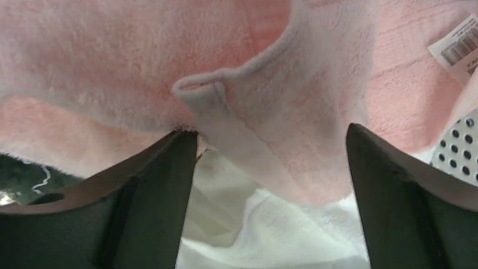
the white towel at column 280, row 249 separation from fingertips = 143 mm
